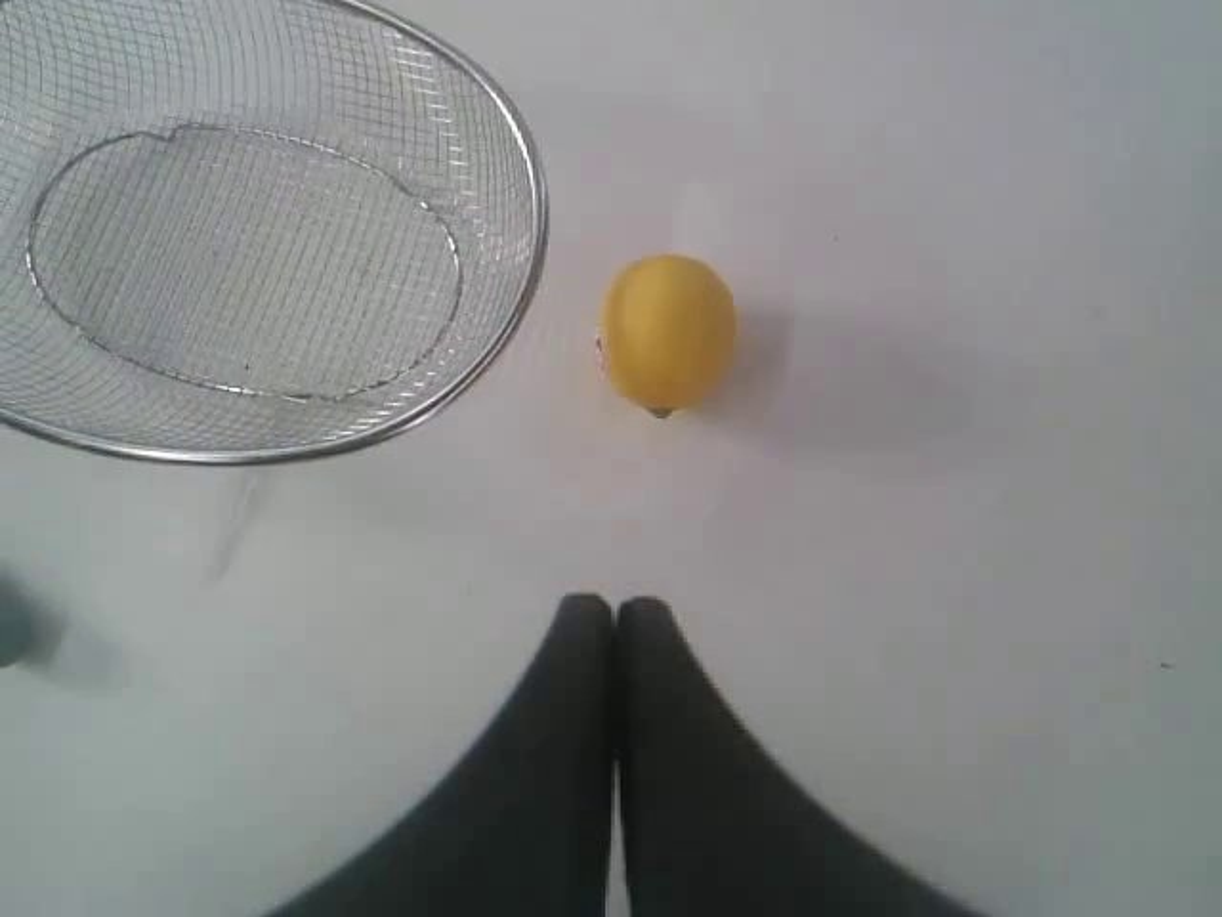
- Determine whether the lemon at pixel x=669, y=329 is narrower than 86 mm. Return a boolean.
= True
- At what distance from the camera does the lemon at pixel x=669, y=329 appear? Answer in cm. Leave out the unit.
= 36.4
